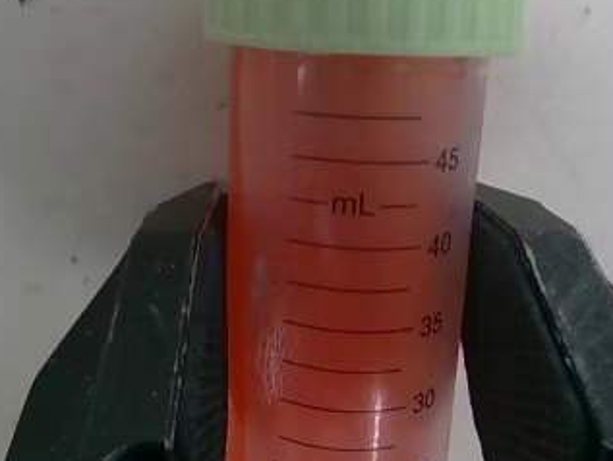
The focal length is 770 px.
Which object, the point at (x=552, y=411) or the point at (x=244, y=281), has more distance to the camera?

The point at (x=244, y=281)

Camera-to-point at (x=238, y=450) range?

98 millimetres

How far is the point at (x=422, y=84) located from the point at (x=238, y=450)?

51 millimetres

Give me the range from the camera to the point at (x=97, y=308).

71 millimetres

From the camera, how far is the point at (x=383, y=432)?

90 millimetres

